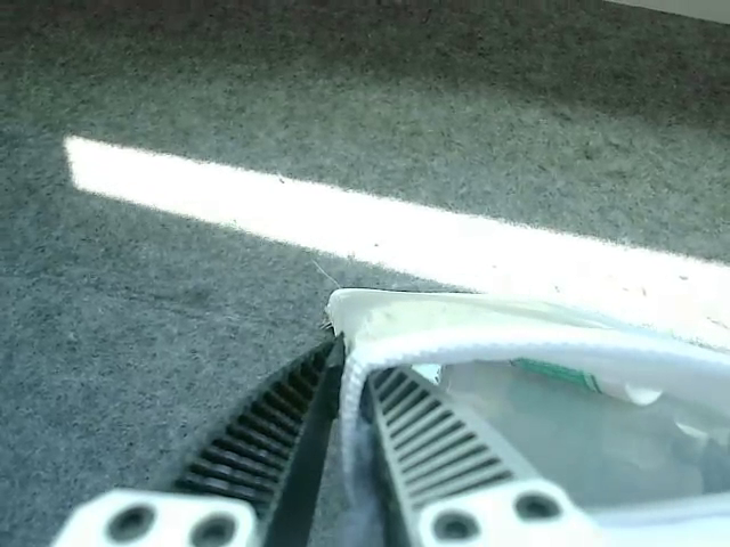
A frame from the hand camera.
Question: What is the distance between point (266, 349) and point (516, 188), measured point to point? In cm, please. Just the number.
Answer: 18.7

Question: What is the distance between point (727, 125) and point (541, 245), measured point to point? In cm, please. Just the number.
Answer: 16.7

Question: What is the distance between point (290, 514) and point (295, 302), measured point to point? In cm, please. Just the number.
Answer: 22.0

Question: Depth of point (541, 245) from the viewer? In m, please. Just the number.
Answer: 0.321

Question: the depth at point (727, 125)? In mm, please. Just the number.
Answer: 355

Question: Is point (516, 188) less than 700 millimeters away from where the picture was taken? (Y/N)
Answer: Y

